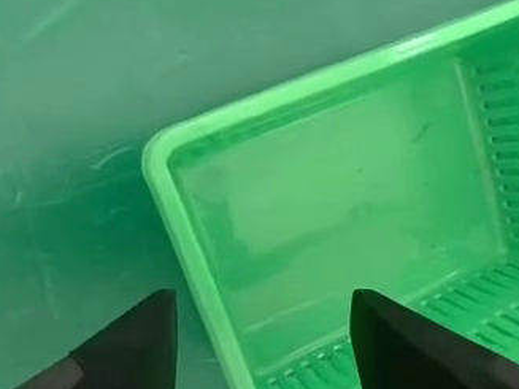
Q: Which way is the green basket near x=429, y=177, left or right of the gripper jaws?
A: right
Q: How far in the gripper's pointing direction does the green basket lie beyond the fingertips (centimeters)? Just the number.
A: 11.2
